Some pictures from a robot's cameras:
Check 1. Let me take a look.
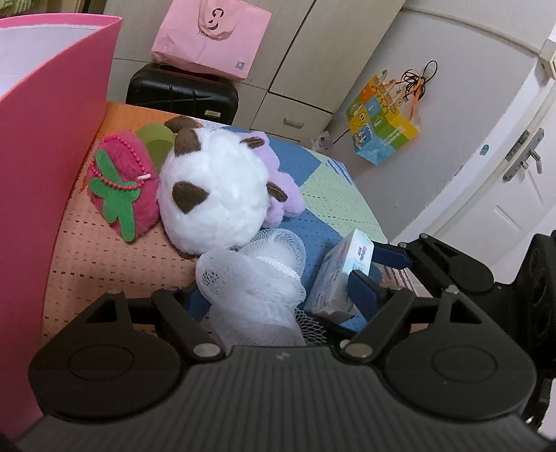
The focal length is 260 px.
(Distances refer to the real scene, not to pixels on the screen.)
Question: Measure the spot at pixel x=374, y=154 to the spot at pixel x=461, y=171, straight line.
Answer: roughly 29.7 cm

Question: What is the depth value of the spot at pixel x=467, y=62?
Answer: roughly 54.5 cm

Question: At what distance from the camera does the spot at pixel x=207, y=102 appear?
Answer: roughly 69.9 cm

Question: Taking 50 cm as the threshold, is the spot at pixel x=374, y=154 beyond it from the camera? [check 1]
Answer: yep

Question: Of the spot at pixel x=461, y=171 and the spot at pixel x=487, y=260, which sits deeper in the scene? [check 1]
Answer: the spot at pixel x=487, y=260

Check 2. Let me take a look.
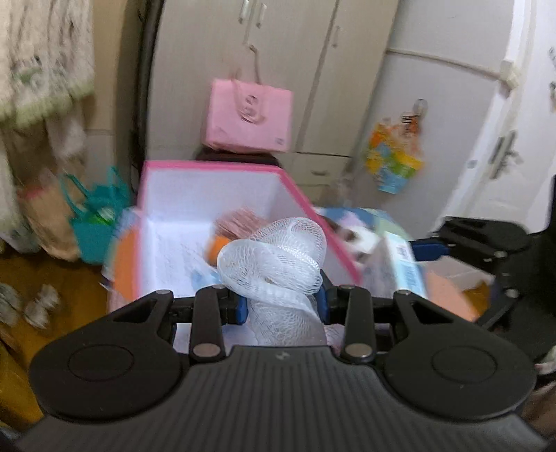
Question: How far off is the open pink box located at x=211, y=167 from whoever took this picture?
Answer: roughly 36.5 cm

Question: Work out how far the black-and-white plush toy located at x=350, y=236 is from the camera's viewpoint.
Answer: roughly 38.5 cm

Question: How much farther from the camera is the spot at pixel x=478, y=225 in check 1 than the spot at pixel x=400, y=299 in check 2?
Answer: 65.6 cm

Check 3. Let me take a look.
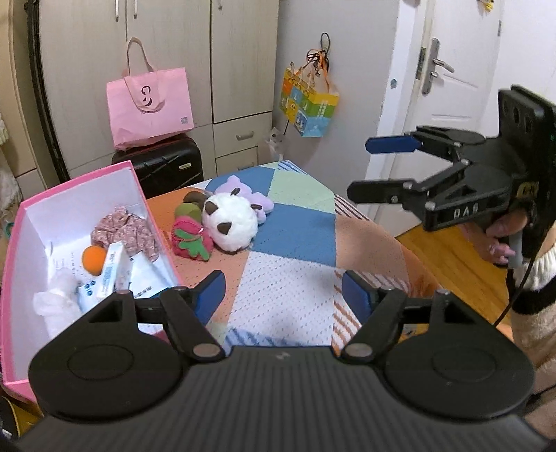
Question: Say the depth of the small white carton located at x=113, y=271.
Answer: roughly 24.7 cm

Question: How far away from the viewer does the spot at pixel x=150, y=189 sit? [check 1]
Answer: roughly 14.2 cm

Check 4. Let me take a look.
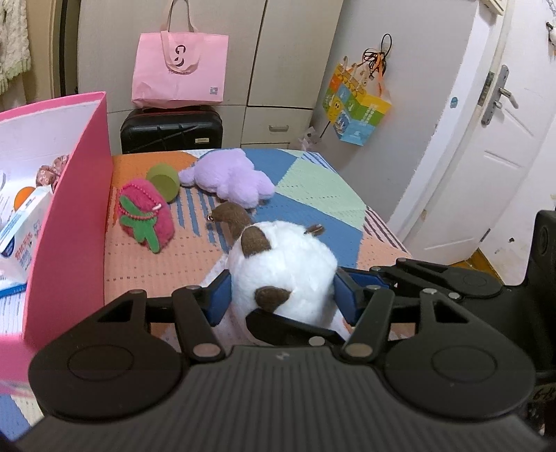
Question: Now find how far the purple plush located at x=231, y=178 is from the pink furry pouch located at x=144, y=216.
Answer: roughly 11.1 cm

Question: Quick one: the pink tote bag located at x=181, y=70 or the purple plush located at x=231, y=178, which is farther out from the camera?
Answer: the pink tote bag

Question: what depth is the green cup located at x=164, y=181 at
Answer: roughly 25.7 cm

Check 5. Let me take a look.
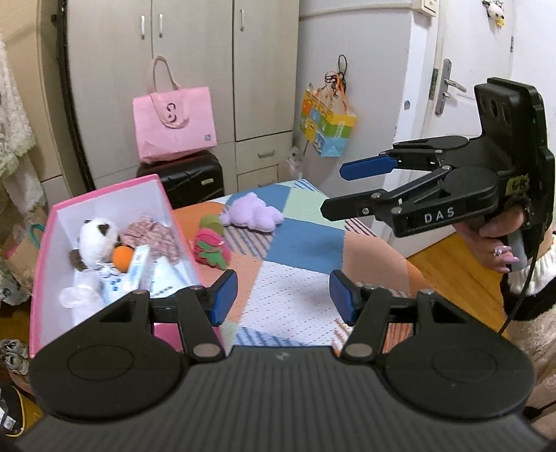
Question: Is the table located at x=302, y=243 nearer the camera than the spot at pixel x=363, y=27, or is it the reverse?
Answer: the table located at x=302, y=243

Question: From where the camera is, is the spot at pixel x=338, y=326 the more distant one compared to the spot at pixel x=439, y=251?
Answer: nope

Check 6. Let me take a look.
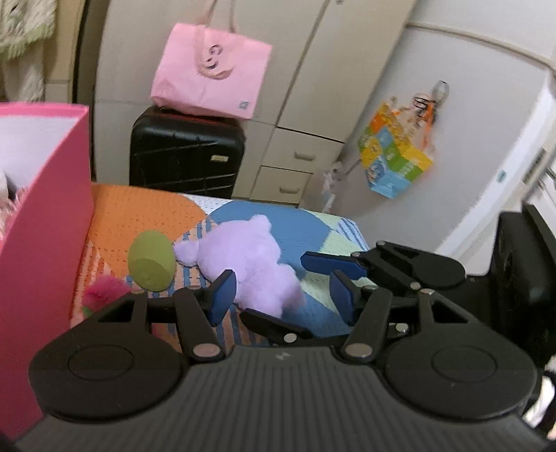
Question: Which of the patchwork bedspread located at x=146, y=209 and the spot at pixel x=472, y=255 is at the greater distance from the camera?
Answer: the spot at pixel x=472, y=255

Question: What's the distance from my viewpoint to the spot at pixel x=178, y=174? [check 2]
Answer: roughly 34.8 cm

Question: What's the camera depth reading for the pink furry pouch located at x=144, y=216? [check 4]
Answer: roughly 20.4 cm

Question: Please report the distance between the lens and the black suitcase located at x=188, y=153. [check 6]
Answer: roughly 70.6 cm

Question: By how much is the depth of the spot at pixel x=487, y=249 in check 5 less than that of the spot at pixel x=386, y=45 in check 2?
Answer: 87.0 cm

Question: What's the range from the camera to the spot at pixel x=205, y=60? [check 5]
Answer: roughly 93.1 cm

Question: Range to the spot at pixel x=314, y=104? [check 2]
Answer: roughly 113.2 cm

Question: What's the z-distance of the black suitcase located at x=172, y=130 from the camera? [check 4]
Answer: roughly 75.5 cm

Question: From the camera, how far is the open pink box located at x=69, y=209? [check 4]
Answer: roughly 11.9 cm

